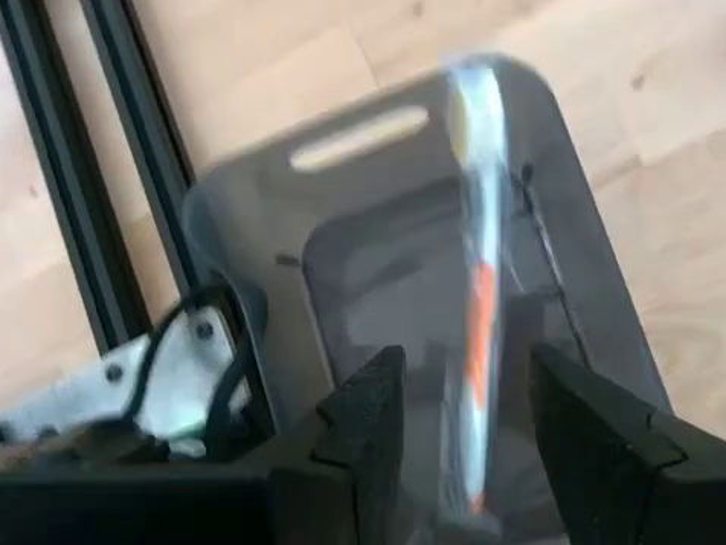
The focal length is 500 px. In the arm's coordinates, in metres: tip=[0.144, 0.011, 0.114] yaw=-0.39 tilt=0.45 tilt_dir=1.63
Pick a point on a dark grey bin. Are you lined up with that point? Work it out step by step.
Dark grey bin: at (383, 255)
Spot straight below the gripper: (495, 328)
Error right in the picture ≈ -0.055 m
Error up in the picture ≈ 0.036 m
Picture right, in the arm's axes = (cos(yaw), sin(yaw)) = (cos(-0.39), sin(-0.39)) = (0.925, -0.380)
Picture up, in the arm's axes = (-sin(yaw), cos(yaw)) = (0.380, 0.925)
Move = error right × picture right + error up × picture up = -0.055 × (0.925, -0.380) + 0.036 × (0.380, 0.925) = (-0.037, 0.054) m
Goal = tip + move = (0.144, 0.011) + (-0.037, 0.054) = (0.107, 0.065) m
Distance to move = √((-0.037)² + 0.054²) = 0.065 m
Lined up (within 0.02 m)? 0.065 ≥ 0.02, so no
